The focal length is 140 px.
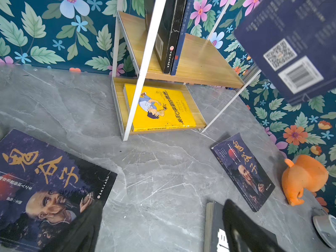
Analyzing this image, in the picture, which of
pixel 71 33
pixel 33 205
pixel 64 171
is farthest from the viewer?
pixel 71 33

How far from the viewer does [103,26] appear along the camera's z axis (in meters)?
0.405

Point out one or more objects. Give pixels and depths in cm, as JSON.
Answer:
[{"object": "dark book", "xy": [35, 185], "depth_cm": 23.8}]

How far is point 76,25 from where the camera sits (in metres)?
0.380

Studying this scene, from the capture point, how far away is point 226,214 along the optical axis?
3.72 inches

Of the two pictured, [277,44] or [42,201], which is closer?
[277,44]

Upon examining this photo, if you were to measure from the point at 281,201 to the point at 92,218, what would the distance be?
24.87 inches

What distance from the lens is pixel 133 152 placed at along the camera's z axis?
37.0 cm

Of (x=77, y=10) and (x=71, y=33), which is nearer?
(x=77, y=10)

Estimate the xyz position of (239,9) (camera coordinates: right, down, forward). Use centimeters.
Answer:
(25.7, -39.5, 52.4)

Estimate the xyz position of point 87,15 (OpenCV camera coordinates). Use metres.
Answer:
(-0.217, -0.278, 0.373)

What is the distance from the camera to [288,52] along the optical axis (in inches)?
7.23

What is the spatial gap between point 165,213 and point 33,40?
0.539 m

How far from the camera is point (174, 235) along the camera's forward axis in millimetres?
303

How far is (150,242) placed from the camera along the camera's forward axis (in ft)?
0.914

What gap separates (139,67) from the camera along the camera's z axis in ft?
0.744

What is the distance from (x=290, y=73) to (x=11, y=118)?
1.701ft

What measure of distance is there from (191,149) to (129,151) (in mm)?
198
